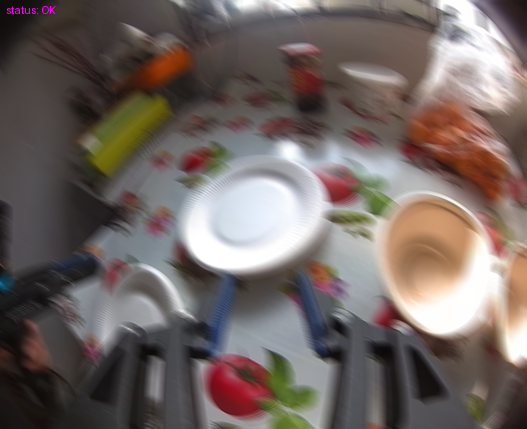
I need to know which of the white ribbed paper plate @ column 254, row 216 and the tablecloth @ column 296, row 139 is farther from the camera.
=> the tablecloth
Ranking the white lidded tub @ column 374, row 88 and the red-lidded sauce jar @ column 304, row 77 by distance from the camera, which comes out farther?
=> the red-lidded sauce jar
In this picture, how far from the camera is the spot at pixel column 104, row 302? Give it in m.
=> 0.207 m
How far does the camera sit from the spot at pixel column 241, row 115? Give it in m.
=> 0.414 m
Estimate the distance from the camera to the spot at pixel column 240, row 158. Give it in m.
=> 0.318 m
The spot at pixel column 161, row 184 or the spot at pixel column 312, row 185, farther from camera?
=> the spot at pixel column 161, row 184
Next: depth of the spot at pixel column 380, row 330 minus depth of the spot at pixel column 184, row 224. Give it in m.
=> -0.170 m
